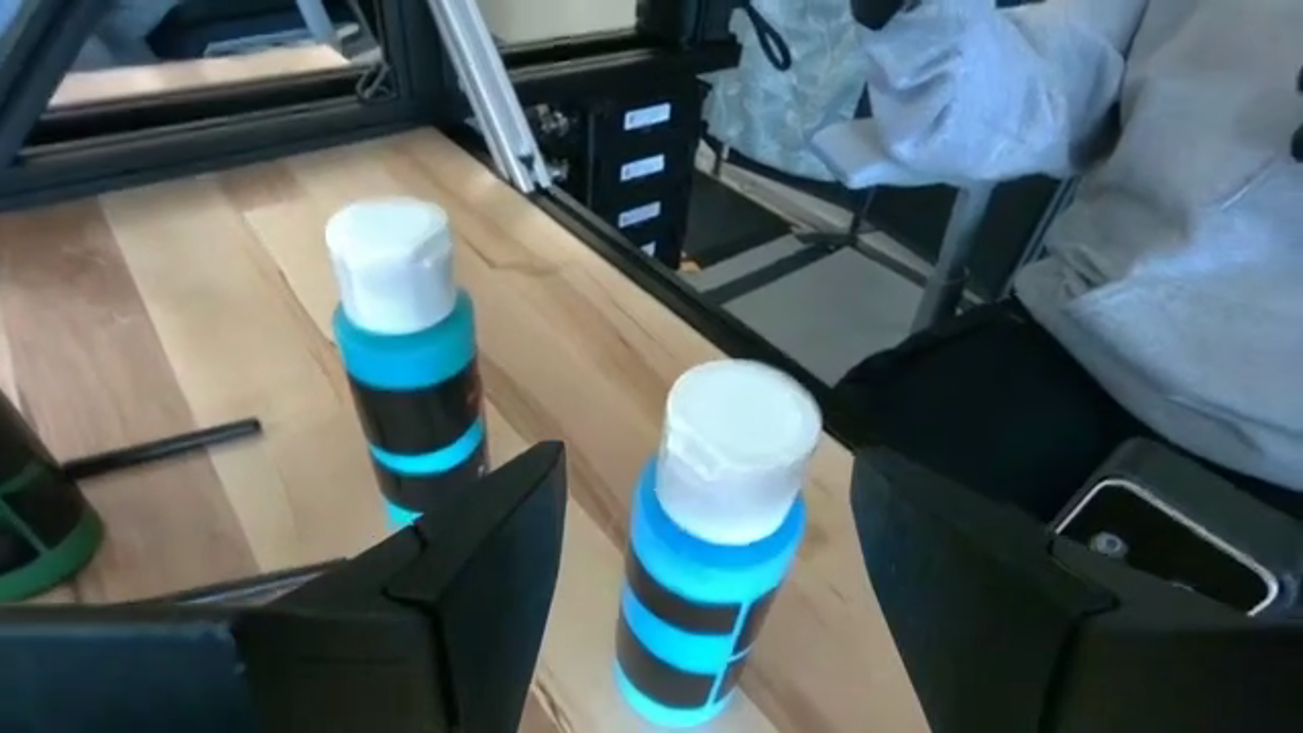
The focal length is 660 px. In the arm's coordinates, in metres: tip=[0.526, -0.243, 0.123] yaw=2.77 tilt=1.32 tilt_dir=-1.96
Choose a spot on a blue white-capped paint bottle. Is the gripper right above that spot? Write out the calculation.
Blue white-capped paint bottle: at (709, 534)
Going straight down, the gripper lands at: (714, 506)
Offset right in the picture ≈ 0.001 m
Offset up in the picture ≈ 0.001 m
Picture right, in the arm's axes = (cos(yaw), sin(yaw)) = (cos(2.77), sin(2.77)) = (-0.932, 0.363)
Picture up, in the arm's axes = (-sin(yaw), cos(yaw)) = (-0.363, -0.932)
Move = offset right × picture right + offset up × picture up = 0.001 × (-0.932, 0.363) + 0.001 × (-0.363, -0.932) = (-0.001, -0.001) m
Goal = tip + move = (0.526, -0.243) + (-0.001, -0.001) = (0.525, -0.244) m
Length of the move = √((-0.001)² + (-0.001)²) = 0.001 m
Lined up (within 0.02 m)? 0.001 < 0.02, so yes
